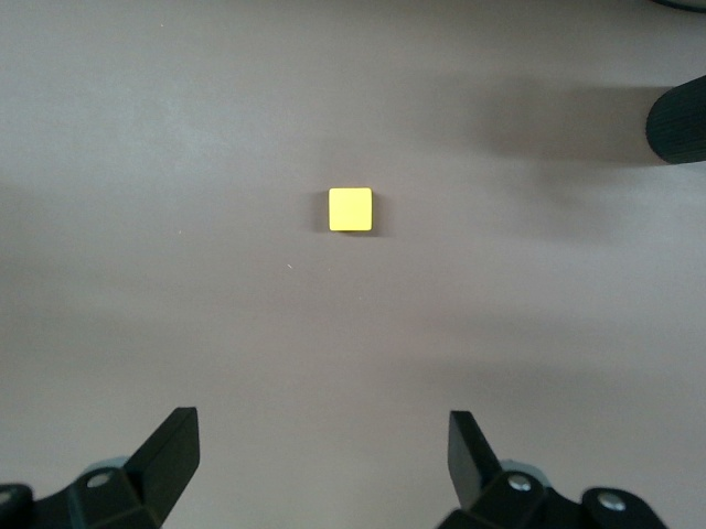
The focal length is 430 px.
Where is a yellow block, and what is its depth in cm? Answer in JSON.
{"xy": [349, 203], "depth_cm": 50.4}
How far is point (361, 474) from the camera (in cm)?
60.8
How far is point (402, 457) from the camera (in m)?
0.604
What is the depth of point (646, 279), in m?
0.564
